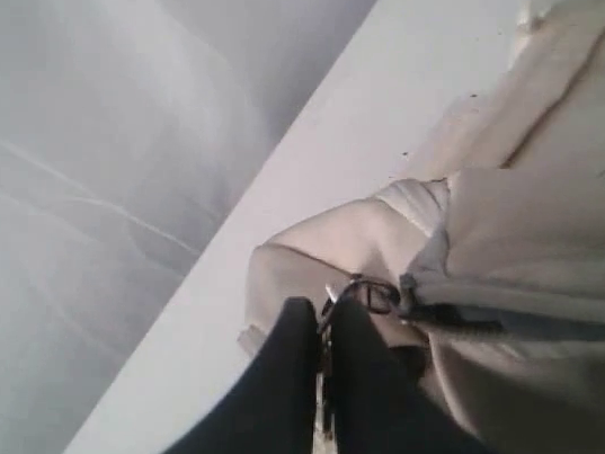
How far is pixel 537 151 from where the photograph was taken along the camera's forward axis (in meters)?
0.38

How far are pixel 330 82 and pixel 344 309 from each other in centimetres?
64.8

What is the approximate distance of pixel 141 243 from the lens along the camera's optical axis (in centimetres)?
68.3

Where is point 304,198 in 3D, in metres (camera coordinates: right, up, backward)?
(0.003, 0.031, -0.616)

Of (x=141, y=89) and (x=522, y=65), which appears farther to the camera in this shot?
(x=141, y=89)

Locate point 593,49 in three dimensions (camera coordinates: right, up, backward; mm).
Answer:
(197, 121, -369)

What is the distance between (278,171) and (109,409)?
0.33m

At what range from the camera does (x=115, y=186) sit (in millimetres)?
635

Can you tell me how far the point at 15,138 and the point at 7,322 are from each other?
197mm

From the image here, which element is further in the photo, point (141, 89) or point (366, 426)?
point (141, 89)

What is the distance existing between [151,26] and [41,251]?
0.27 meters

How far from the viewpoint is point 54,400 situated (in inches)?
26.38

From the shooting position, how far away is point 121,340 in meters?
0.71

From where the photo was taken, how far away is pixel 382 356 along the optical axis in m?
0.09

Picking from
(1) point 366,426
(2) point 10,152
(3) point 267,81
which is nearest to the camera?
(1) point 366,426

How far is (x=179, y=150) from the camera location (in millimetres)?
678

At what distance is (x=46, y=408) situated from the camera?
0.67m

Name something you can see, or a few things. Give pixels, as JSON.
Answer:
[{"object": "dark ring", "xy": [371, 297]}]
